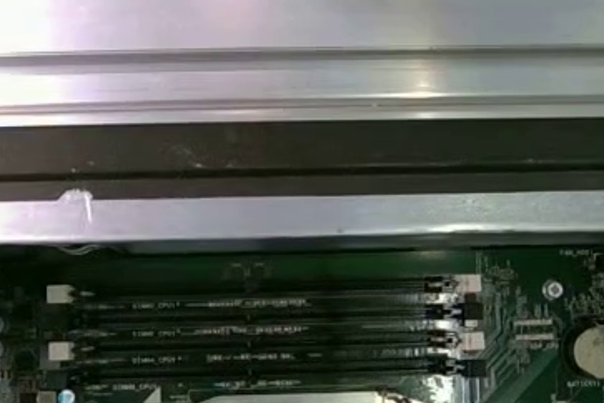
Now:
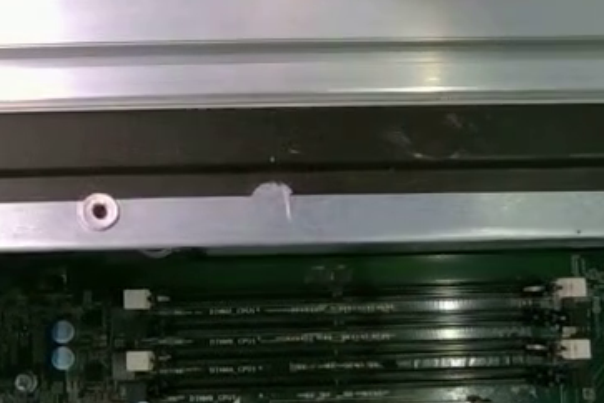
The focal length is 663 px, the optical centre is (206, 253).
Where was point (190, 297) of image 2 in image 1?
[115, 292]
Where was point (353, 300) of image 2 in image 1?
[267, 295]
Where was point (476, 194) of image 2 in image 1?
[252, 198]
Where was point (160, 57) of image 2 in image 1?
[94, 66]
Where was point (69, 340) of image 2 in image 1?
out of view
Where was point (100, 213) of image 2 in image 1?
out of view
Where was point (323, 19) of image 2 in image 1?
[249, 29]
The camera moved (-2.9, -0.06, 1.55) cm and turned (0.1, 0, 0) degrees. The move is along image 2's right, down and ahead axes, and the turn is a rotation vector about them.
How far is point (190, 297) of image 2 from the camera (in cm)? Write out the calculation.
Match in image 1: (115, 292)
Lens distortion: small
Corrected for the turn = (115, 292) rotated by (-0.1, 0, 0) degrees = (115, 293)
Shift in x = 115 - 190 = -75 px
Pixels from centre = 115 - 206 = -91 px
Depth = (focal length * move right - pixels from centre * move ahead) / shift = (663 * (-2.9) - (-91) * 1.55) / (-75) = (-1922.7 - (-141.05)) / (-75) = -1781.65 / (-75) = 23.8 cm
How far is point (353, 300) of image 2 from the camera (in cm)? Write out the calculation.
Match in image 1: (267, 295)
Lens distortion: small
Corrected for the turn = (267, 295) rotated by (-0.1, 0, 0) degrees = (267, 296)
Shift in x = 267 - 353 = -86 px
Pixels from centre = 267 - 206 = 61 px
Depth = (focal length * move right - pixels from centre * move ahead) / shift = (663 * (-2.9) - 61 * 1.55) / (-86) = (-1922.7 - 94.55) / (-86) = -2017.25 / (-86) = 23.5 cm
